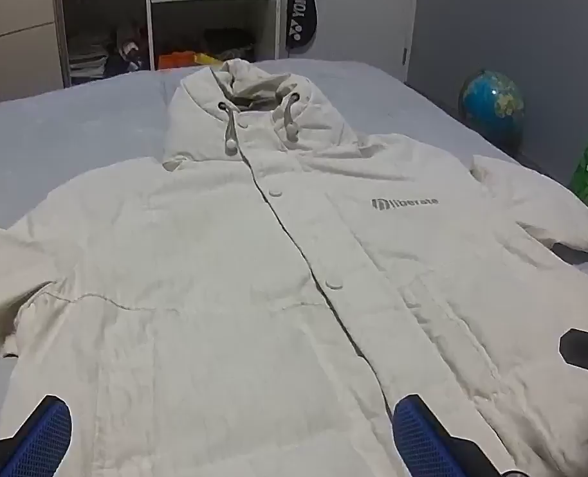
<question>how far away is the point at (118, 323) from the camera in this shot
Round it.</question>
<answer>25 cm</answer>
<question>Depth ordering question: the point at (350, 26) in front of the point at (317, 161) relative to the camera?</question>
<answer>nope</answer>
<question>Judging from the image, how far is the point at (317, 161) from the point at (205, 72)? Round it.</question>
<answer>21 cm</answer>
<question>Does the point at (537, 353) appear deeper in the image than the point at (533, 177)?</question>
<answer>nope</answer>
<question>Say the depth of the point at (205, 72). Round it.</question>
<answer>52 cm</answer>
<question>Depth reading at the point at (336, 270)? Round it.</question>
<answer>33 cm</answer>
